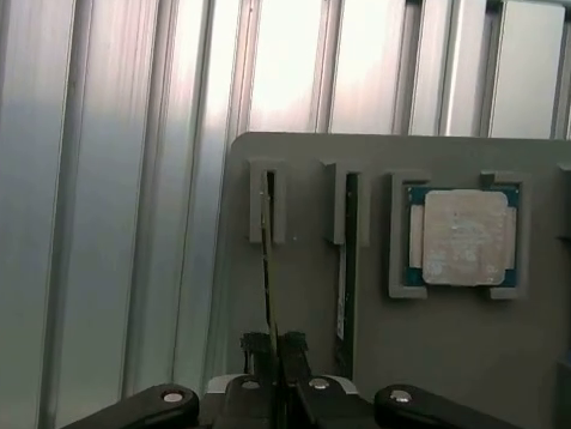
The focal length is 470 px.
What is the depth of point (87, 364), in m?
0.227
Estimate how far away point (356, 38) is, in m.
0.229
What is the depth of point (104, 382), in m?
0.227
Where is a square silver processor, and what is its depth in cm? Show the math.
Position in the image: (467, 251)
Edges: (465, 286), (470, 189)
Size in pixels = √((470 − 465)² + (286 − 189)²) = 97 px
True size ≈ 4.3 cm
Depth = focal length × true size ÷ size in pixels = 470 × 4.3 ÷ 97 = 20.8 cm
